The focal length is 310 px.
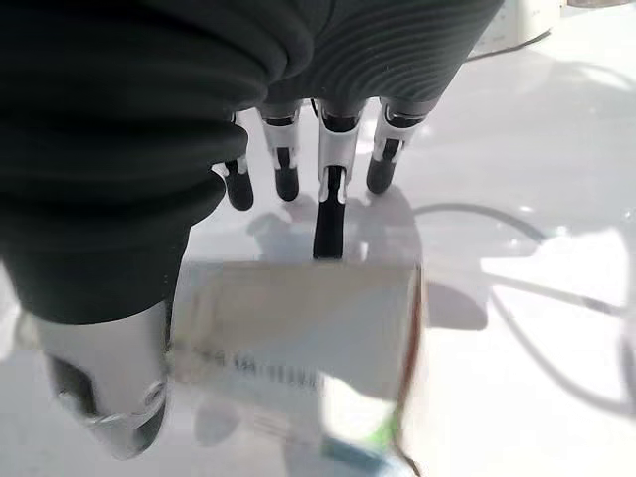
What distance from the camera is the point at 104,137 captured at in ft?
0.14

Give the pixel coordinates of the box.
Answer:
(298, 317)

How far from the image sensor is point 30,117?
0.125ft

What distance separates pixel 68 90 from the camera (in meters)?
0.04

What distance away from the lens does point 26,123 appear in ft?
0.13

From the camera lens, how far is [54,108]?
39 mm
